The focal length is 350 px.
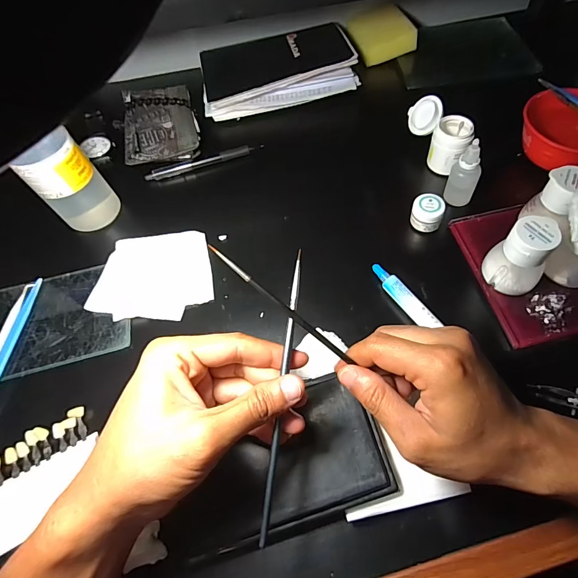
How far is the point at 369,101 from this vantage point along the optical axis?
20.47 inches

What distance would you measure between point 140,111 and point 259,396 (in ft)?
1.362

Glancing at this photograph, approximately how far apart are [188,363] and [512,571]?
0.255 meters

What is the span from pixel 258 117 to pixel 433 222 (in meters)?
0.300

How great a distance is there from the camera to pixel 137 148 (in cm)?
45.3

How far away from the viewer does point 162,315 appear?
362 millimetres

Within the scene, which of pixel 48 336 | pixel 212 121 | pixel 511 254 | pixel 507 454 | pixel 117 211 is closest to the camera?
pixel 507 454

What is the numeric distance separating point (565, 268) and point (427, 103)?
0.786ft

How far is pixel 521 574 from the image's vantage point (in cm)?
21.6

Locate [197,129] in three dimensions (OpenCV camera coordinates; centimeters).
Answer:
(-11.0, -20.0, 46.5)

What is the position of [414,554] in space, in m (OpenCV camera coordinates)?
(0.089, 0.186, 0.236)

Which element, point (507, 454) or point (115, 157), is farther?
point (115, 157)

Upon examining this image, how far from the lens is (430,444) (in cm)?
19.3

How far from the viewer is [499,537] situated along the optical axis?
0.753 feet

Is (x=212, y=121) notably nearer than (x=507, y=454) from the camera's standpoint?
No

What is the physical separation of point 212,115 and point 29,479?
0.441 m

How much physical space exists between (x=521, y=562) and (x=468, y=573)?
3.8 centimetres

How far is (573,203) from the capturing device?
0.270m

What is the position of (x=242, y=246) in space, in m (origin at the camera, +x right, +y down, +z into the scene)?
(-0.048, -0.047, 0.398)

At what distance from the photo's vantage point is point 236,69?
1.813ft

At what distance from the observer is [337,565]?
0.784 feet

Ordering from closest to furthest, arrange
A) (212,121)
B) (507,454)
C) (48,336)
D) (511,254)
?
(507,454)
(511,254)
(48,336)
(212,121)

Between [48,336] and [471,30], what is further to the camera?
[471,30]
